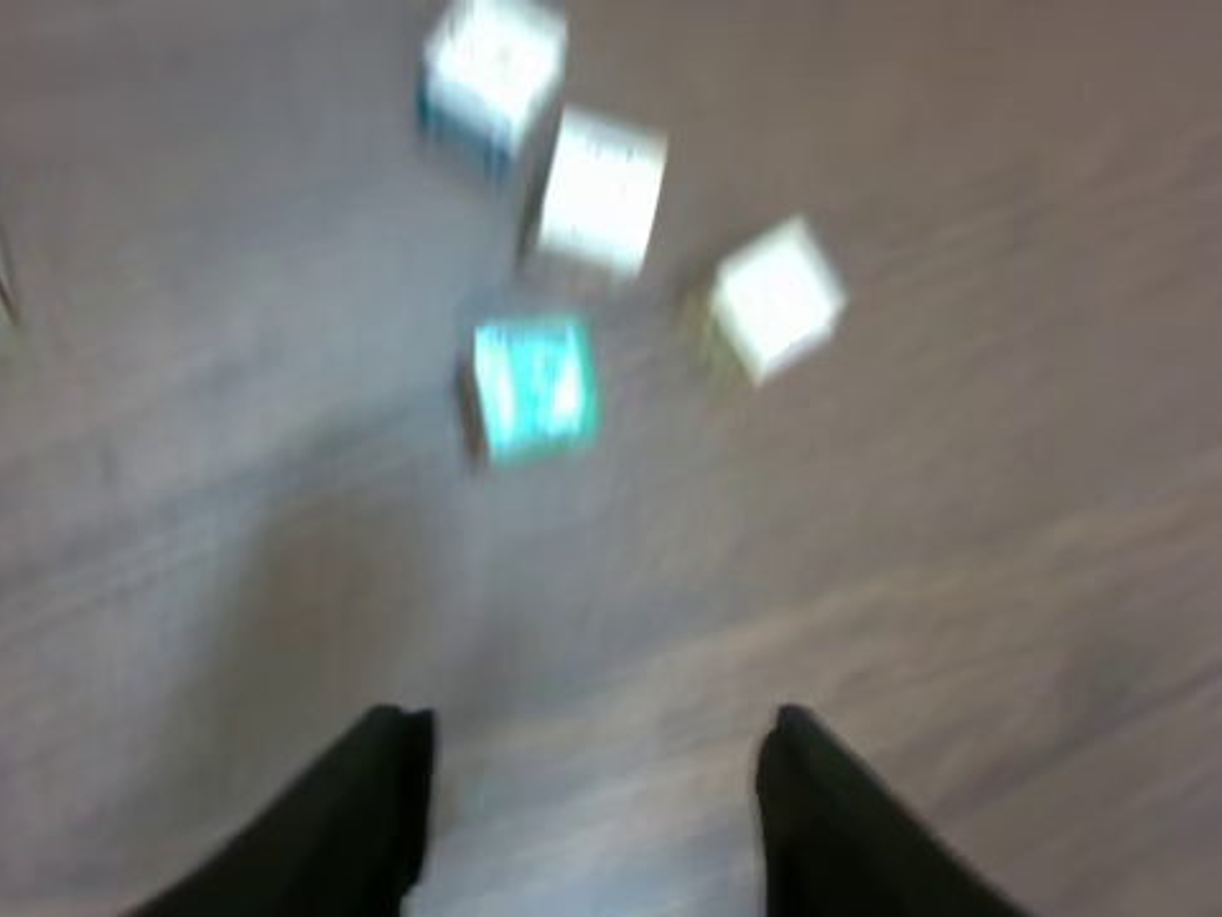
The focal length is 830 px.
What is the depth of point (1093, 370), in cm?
29.4
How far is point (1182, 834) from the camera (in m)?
0.295
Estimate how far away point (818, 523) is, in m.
0.268
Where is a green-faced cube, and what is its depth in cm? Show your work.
Location: (533, 383)
Opposite edges: (460, 399), (593, 374)
Span in pixels = √((593 - 460)² + (399 - 374)²) = 135 px
Physical span ≈ 3.6 cm
Depth = focal length × physical span / span in pixels = 830 × 3.6 / 135 = 22.1 cm
